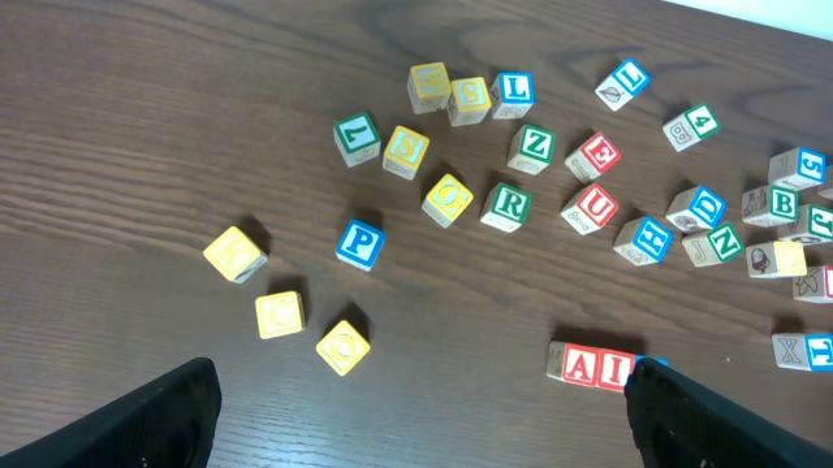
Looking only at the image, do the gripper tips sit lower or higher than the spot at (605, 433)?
higher

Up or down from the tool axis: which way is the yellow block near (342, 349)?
down

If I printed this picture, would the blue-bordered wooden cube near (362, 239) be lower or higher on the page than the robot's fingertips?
higher

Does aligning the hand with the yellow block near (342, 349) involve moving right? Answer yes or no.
no

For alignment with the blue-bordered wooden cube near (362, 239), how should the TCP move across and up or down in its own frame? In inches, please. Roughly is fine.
left by 2 and down by 3

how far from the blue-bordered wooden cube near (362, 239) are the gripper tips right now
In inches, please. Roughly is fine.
9

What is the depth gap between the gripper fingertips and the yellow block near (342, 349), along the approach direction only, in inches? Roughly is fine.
7

